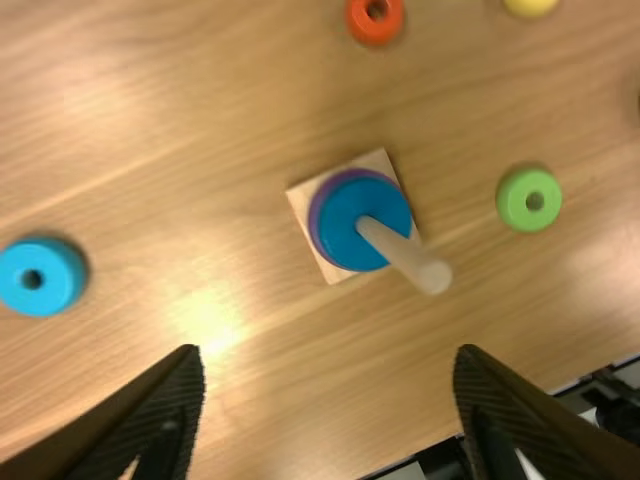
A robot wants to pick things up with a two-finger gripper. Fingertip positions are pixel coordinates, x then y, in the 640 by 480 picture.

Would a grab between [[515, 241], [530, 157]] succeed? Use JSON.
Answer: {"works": true}

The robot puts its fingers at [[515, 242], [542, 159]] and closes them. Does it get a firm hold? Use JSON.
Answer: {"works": true}

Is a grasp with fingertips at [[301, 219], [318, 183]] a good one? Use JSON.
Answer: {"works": false, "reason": "slips"}

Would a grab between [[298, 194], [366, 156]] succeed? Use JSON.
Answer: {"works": false, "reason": "slips"}

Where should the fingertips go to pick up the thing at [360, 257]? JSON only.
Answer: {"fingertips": [[377, 288], [420, 217]]}

